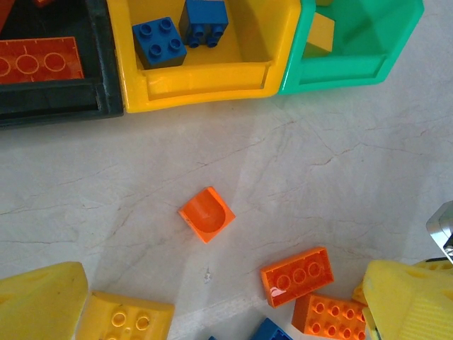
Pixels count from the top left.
Pulling the orange brick @ (298, 275) to centre it in the picture: is the leading edge its left or right side? Left
In image pixel coordinates, with x growing rightward, does the orange brick @ (298, 275) have a smaller x value than the blue lego @ (203, 23)? No
Which side of the image is free of the green container @ (373, 28), left or right? Left
If you pan a magnifier downward starting at the photo's top edge, which of the small orange lego @ (205, 212) or the blue lego @ (203, 23) does it pass over first? The blue lego
